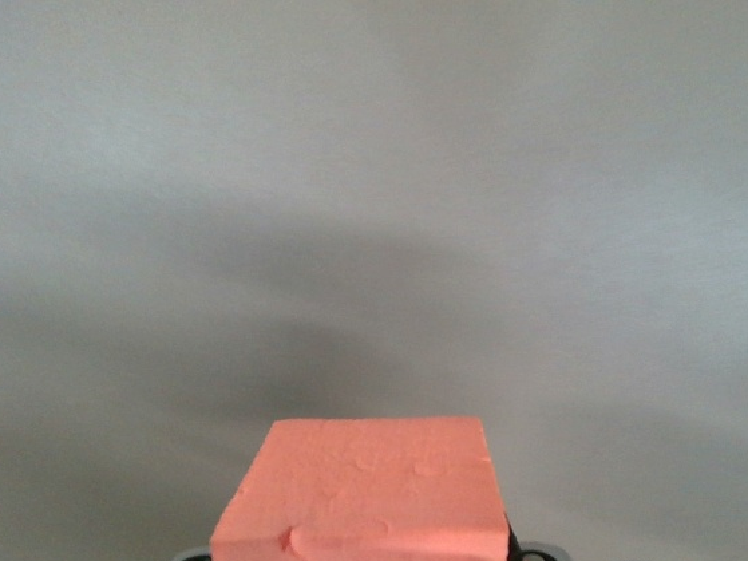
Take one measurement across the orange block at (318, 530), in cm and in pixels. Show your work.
True size ≈ 5.8 cm
Endpoints: (216, 530), (507, 530)
Size in the image = 507 - 216 = 291 px
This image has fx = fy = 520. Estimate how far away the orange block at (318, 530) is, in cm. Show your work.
Distance from the camera = focal length * true size / size in the image = 520 * 5.8 / 291 = 10.4 cm
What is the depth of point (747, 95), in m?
0.280
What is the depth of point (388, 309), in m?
0.323
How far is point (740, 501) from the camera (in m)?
0.307
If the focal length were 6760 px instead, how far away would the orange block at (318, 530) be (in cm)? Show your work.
Distance from the camera = focal length * true size / size in the image = 6760 * 5.8 / 291 = 134.7 cm
